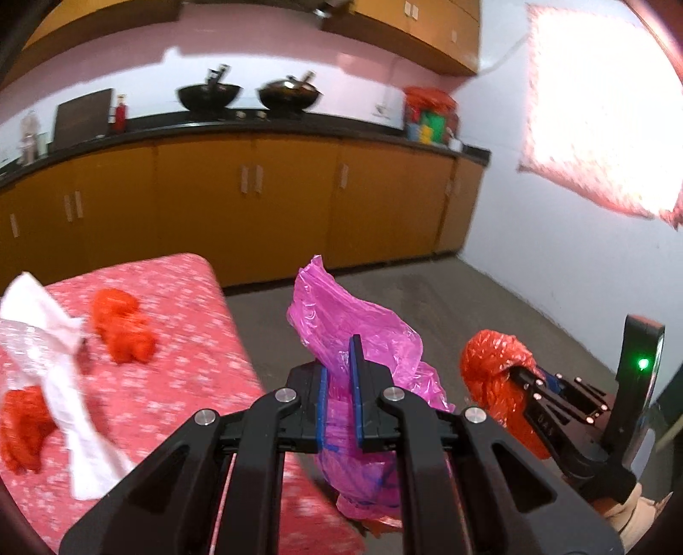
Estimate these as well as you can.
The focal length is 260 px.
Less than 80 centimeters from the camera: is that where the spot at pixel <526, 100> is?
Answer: no
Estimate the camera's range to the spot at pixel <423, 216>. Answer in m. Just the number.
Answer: 1.493
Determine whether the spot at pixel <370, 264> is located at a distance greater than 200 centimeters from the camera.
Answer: no
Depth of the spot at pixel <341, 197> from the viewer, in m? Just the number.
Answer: 1.179
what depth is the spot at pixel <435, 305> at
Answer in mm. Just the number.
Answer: 1318
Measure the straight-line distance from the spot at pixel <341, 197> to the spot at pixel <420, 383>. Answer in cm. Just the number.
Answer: 114.8
